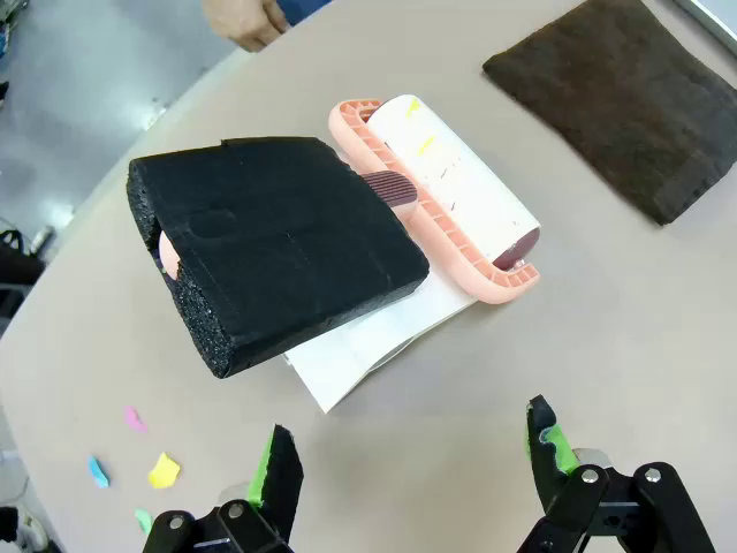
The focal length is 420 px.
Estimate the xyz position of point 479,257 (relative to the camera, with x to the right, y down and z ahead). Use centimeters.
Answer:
(5.1, -1.2, 18.9)

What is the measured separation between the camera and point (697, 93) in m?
0.213

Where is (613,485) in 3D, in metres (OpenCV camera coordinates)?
(0.056, 0.047, 0.077)

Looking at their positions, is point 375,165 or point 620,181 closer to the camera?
point 375,165

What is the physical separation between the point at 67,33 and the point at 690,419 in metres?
1.368

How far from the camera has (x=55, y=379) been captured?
0.297 m

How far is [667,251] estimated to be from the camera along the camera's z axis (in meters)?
0.220

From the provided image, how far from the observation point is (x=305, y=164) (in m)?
0.149

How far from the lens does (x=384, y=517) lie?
0.751ft

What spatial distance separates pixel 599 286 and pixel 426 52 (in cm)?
20.4

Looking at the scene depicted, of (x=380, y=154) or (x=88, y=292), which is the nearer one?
(x=380, y=154)

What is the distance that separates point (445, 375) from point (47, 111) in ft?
4.233

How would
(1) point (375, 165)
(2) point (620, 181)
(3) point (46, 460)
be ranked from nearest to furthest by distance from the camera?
(1) point (375, 165), (2) point (620, 181), (3) point (46, 460)

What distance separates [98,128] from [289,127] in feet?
3.863

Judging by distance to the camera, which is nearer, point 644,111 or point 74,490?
point 644,111

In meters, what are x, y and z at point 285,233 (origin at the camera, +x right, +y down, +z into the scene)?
(-0.025, -0.015, 0.124)

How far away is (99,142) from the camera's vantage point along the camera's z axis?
110.4 cm

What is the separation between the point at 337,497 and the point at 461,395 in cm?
10.0

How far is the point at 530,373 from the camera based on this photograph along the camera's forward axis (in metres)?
0.227

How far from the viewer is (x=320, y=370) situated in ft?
0.770

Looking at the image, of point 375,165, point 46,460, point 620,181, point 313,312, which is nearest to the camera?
point 313,312

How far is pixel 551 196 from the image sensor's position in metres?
0.241

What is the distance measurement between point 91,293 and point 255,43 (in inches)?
12.28
